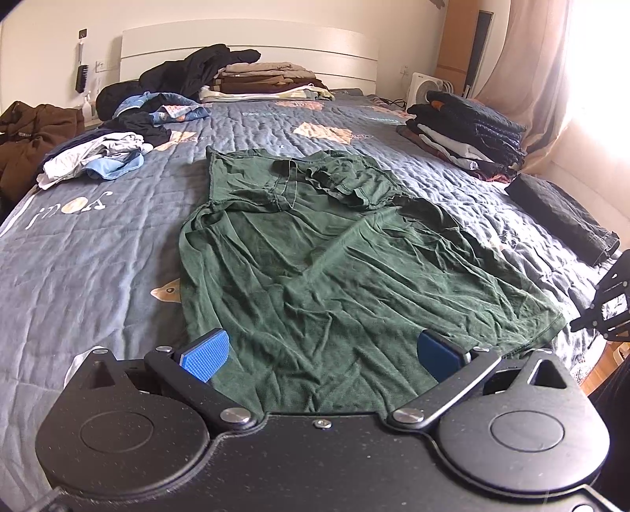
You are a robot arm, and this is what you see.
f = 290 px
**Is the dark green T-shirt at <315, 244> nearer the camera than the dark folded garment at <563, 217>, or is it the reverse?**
The dark green T-shirt

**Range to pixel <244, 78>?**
121.6 centimetres

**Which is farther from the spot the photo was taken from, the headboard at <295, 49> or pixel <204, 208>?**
The headboard at <295, 49>

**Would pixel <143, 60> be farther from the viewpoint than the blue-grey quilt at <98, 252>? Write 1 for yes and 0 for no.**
1

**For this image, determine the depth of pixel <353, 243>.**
41.2 centimetres

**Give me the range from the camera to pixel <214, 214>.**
42.7 centimetres

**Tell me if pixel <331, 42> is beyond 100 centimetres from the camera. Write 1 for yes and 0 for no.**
1

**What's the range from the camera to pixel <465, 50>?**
155.2 centimetres

